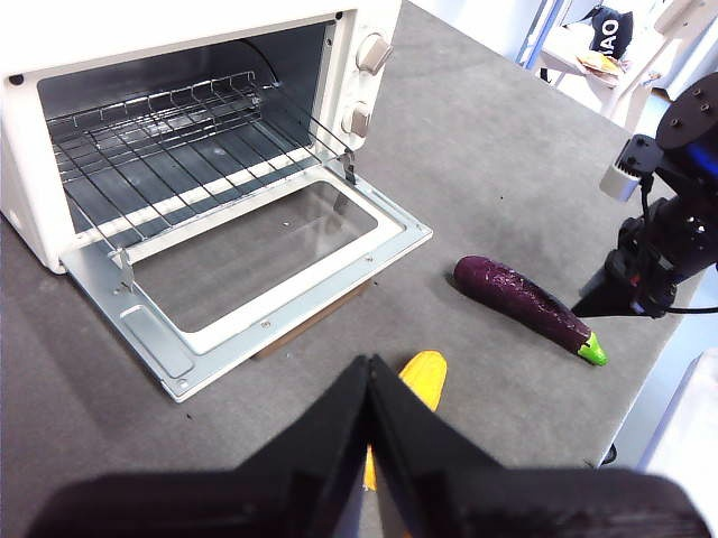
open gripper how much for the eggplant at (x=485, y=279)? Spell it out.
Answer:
thirty-nine millimetres
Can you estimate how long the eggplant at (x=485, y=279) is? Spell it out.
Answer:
one hundred fifty-four millimetres
